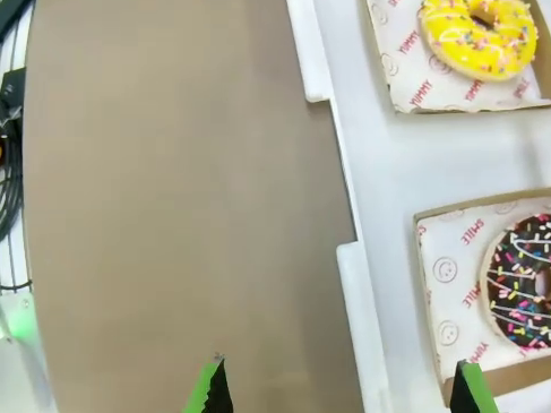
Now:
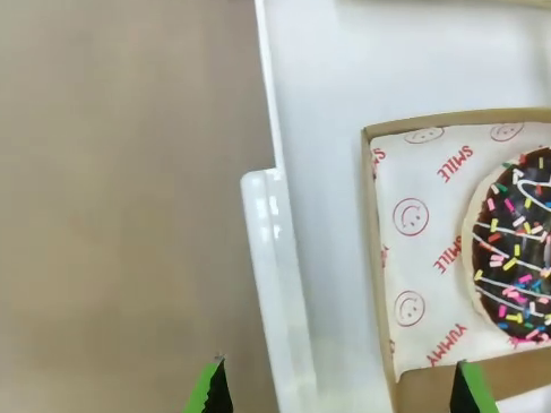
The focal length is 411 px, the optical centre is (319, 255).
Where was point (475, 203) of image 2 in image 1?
[487, 257]
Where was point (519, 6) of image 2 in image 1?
[514, 112]
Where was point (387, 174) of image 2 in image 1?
[428, 242]
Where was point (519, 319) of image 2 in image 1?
[522, 332]
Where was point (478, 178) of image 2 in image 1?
[488, 241]
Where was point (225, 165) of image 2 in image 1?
[319, 240]
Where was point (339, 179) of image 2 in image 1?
[397, 247]
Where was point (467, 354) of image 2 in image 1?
[489, 362]
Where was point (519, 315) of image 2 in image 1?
[522, 329]
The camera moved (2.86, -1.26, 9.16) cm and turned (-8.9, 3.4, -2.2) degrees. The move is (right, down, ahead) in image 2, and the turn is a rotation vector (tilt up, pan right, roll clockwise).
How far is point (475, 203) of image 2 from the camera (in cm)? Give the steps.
Same point in image 1: (487, 257)
Lens distortion: too large to triangulate
Depth by eye ≈ 17.6 cm
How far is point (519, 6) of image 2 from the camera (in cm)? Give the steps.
Same point in image 1: (514, 112)
Lens distortion: too large to triangulate
Depth by eye ≈ 17.2 cm
